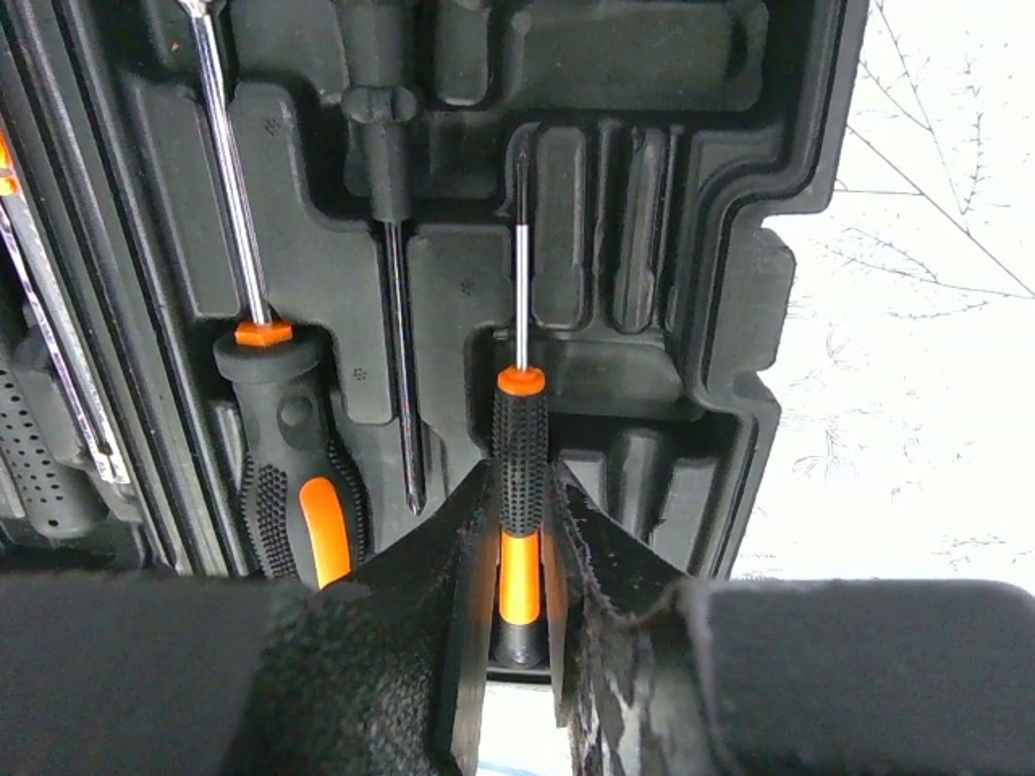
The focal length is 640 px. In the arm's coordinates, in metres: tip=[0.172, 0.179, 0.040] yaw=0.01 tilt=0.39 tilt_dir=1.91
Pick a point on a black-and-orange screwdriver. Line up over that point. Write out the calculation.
Black-and-orange screwdriver: pixel (519, 413)
Where the gripper would land: (521, 470)
Offset right in the image ≈ 0.000 m
Offset up in the image ≈ 0.015 m
Image right, in the arm's axes = (cos(yaw), sin(yaw)) = (cos(0.01), sin(0.01)) = (1.000, 0.010)
Image up, in the arm's axes = (-sin(yaw), cos(yaw)) = (-0.010, 1.000)
Move = offset right × image right + offset up × image up = 0.000 × (1.000, 0.010) + 0.015 × (-0.010, 1.000) = (0.000, 0.015) m
Target = tip + move = (0.172, 0.179) + (0.000, 0.015) = (0.172, 0.194) m
Length of the move = √(0.000² + 0.015²) = 0.015 m
Lined up to begin with (within 0.02 m)? 0.015 < 0.02, so yes
